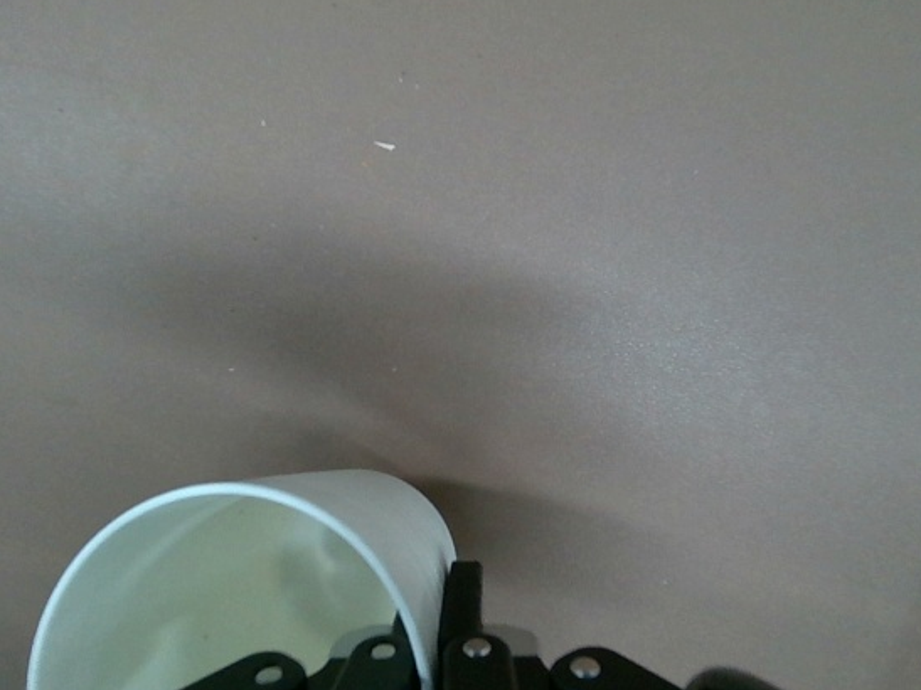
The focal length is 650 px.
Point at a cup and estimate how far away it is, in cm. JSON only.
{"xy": [211, 574], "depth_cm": 17.2}
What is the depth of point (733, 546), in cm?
20.4
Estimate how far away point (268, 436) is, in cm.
20.8
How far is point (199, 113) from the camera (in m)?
0.20
